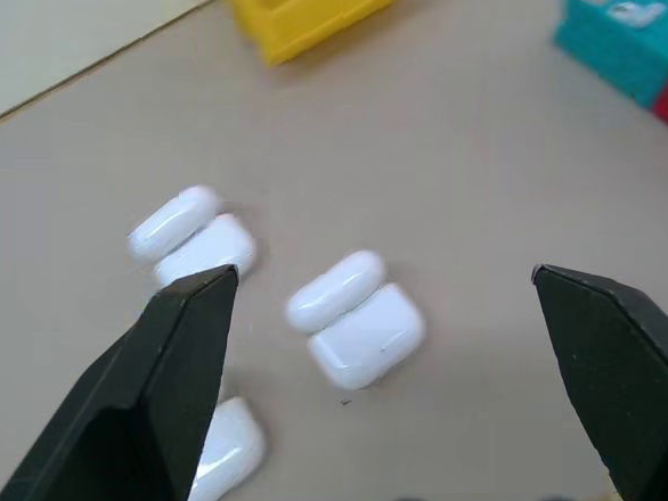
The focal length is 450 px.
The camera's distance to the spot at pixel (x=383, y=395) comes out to 200 mm.
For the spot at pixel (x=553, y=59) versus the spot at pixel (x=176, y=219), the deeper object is the spot at pixel (x=553, y=59).
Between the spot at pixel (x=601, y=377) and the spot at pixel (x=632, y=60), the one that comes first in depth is the spot at pixel (x=601, y=377).
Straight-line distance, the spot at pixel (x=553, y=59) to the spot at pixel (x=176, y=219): 235 mm.
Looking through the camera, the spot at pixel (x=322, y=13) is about 258 mm away.
